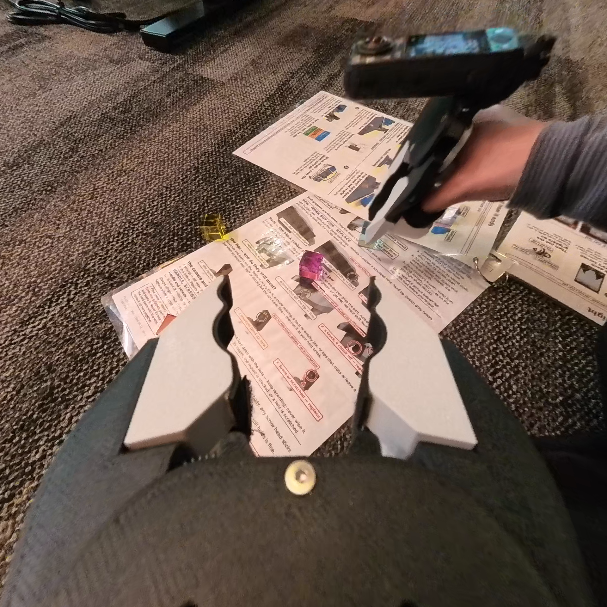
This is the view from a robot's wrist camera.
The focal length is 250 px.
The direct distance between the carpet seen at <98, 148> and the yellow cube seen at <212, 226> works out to 31 cm.
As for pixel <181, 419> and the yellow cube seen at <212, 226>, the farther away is the yellow cube seen at <212, 226>.
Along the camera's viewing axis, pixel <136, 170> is 42 cm out.
